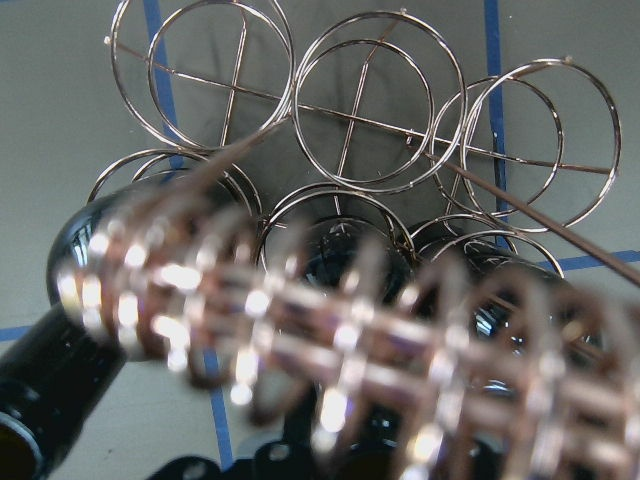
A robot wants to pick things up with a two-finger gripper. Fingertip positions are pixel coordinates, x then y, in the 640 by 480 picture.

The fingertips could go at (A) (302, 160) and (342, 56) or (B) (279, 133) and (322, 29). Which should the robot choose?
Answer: B

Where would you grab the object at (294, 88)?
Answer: [[276, 67], [324, 97]]

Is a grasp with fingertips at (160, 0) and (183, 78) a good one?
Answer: Yes

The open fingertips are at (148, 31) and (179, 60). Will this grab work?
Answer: Yes

